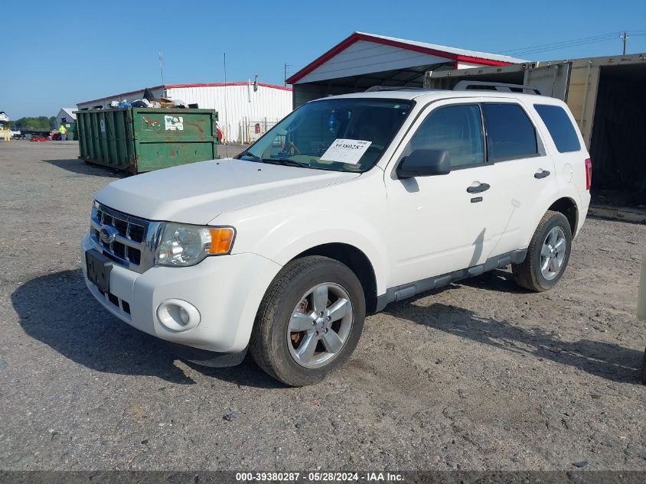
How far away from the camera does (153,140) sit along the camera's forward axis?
1398cm

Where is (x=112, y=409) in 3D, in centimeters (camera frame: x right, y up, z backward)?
(-122, -97, -304)

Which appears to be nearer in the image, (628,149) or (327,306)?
(327,306)

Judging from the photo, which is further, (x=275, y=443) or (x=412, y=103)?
(x=412, y=103)

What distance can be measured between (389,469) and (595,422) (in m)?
1.32

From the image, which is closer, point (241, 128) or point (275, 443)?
point (275, 443)

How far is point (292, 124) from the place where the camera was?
4.61 meters

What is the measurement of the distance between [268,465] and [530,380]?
74.7 inches

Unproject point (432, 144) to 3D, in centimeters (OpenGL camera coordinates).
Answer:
(83, 73, -396)

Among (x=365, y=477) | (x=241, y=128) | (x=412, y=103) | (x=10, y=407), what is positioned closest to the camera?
(x=365, y=477)

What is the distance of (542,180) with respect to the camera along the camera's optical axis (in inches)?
190

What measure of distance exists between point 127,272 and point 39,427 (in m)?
0.95

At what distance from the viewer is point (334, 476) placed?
2.53 meters

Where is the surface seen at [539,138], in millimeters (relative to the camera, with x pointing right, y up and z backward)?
(2041, 979, -4924)

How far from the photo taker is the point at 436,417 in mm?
3048

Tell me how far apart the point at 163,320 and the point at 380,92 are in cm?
264

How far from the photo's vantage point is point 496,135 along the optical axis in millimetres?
4468

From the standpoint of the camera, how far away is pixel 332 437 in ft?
9.30

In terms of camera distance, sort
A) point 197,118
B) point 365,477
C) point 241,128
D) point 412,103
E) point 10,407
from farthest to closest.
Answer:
point 241,128 → point 197,118 → point 412,103 → point 10,407 → point 365,477

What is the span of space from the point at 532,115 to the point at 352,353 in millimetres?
2931

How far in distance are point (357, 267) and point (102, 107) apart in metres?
16.1

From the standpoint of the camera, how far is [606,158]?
14416 millimetres

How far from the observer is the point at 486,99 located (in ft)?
14.7
